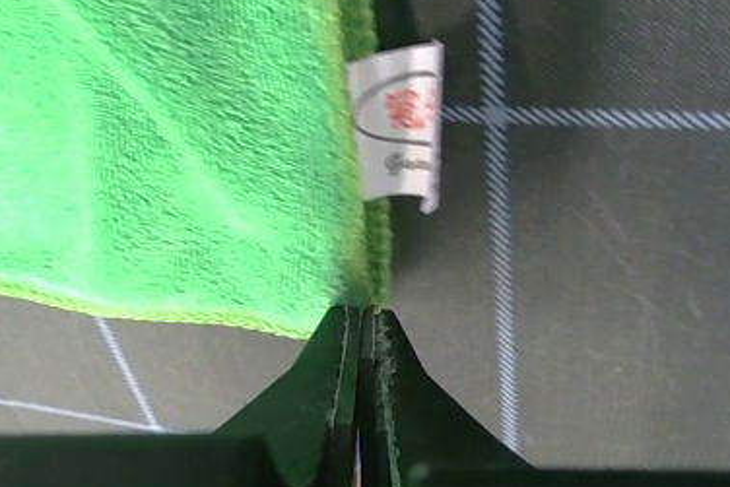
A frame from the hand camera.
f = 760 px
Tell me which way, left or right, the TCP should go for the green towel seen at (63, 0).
Left!
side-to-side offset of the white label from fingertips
I'd say 0.006 metres to the right.
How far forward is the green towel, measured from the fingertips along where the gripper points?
0.027 metres forward.
